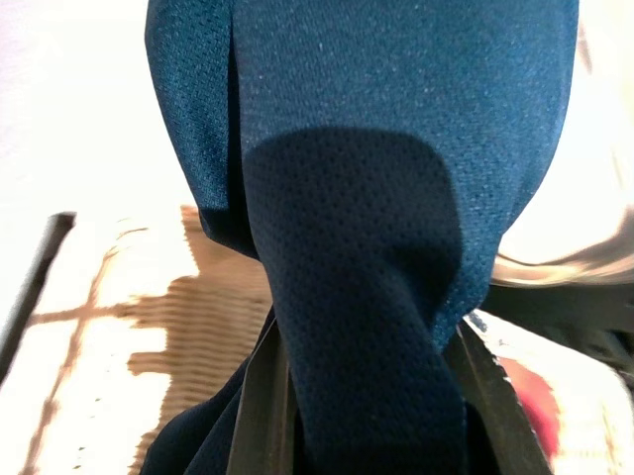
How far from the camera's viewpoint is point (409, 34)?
0.068 m

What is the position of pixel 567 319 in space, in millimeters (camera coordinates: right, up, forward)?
(207, -65, 315)

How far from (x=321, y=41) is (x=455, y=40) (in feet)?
0.078

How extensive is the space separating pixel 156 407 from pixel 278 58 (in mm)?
230

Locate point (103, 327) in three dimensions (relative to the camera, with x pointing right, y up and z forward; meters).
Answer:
(-0.121, -0.050, 0.221)

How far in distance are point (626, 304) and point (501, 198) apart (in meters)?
0.279

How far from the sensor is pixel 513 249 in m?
0.266

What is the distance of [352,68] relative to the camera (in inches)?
2.62

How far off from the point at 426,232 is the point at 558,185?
0.222 m

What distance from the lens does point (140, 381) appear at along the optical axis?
0.761ft

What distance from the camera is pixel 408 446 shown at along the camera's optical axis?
0.063 meters

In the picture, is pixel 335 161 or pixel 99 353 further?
pixel 99 353

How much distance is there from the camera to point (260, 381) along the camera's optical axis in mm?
82

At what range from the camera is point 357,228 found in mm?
66

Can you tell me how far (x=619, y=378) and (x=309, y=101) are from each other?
0.379 metres

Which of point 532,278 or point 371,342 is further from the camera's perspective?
point 532,278

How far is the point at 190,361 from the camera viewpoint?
0.796 ft

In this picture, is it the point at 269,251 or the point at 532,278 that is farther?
the point at 532,278

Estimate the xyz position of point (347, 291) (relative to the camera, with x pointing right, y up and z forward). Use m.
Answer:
(0.006, -0.009, 0.066)

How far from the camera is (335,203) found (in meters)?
0.066
